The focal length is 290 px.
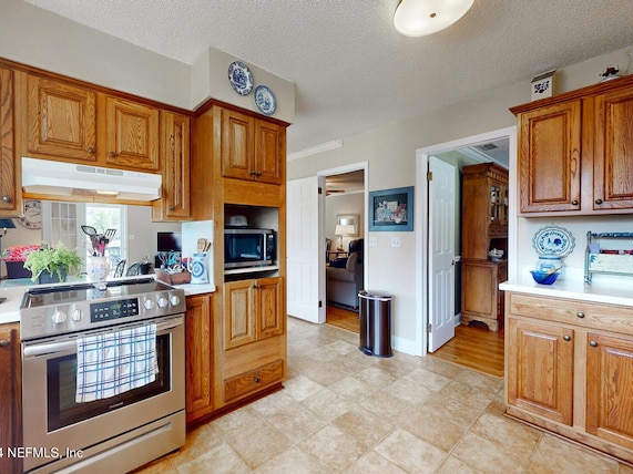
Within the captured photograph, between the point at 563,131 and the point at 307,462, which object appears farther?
the point at 563,131

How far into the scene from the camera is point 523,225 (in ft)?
7.98

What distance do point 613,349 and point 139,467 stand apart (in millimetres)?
2743

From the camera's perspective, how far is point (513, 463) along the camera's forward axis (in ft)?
5.36

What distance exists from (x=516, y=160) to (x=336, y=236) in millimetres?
6815

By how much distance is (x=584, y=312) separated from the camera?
5.75 feet

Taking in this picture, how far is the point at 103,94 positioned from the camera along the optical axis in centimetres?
187

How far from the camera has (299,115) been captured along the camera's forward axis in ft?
10.3

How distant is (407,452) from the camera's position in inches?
67.9

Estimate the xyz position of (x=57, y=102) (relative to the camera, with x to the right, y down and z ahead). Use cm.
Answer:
(-153, -79, 173)

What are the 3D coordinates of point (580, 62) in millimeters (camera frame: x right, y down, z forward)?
(1964, -1298, 2170)

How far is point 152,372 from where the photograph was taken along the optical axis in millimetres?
1623

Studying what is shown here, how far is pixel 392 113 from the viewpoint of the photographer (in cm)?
308

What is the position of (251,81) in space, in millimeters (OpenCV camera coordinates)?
(-490, -1168, 2195)

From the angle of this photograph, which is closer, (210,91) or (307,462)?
(307,462)

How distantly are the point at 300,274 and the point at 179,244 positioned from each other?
207 cm

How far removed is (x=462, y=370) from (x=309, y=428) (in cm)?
164

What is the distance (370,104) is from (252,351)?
250cm

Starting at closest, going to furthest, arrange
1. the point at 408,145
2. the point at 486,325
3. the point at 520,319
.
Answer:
the point at 520,319 → the point at 408,145 → the point at 486,325

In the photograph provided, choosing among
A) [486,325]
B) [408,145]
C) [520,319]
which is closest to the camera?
[520,319]

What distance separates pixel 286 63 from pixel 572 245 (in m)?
2.55

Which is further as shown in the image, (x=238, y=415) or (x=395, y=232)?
(x=395, y=232)

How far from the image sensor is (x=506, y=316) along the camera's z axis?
2.07m
